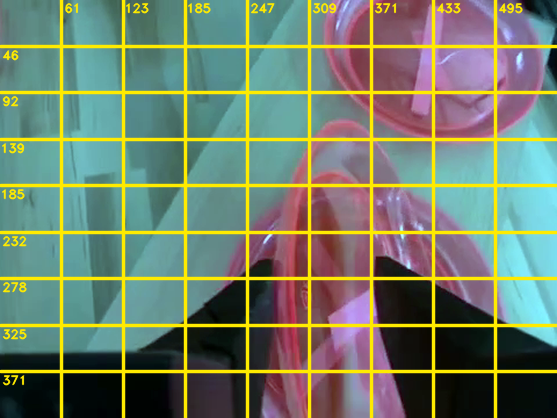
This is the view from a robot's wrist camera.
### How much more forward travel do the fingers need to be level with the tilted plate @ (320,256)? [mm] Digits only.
97

